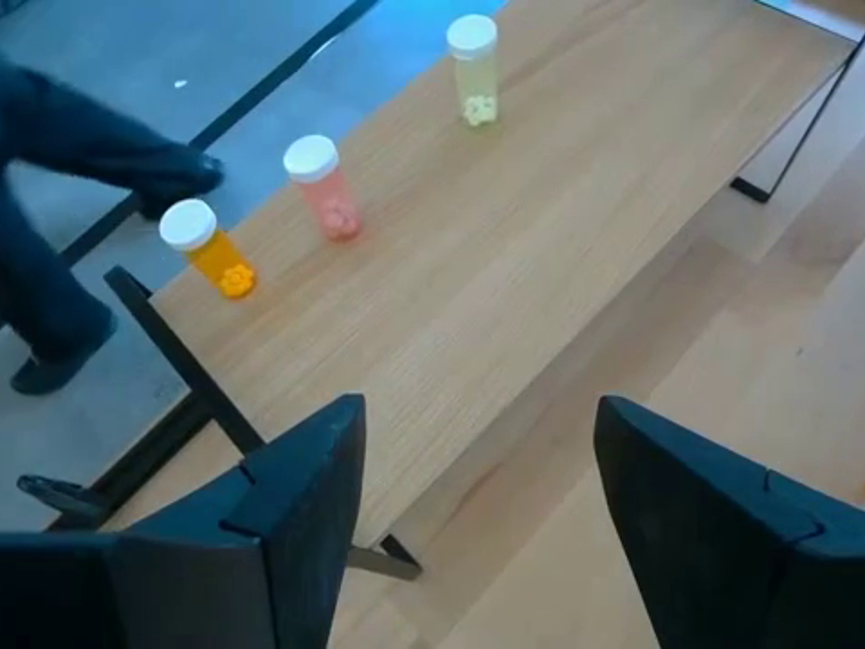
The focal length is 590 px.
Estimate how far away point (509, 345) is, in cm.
29.6
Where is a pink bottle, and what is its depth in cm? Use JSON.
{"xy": [323, 186], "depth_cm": 29.6}
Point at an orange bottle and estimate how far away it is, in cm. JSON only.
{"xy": [218, 253], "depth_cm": 30.4}
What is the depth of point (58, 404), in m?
1.439
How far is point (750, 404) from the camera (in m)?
0.407
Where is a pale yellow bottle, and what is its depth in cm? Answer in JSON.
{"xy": [473, 69], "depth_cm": 31.9}
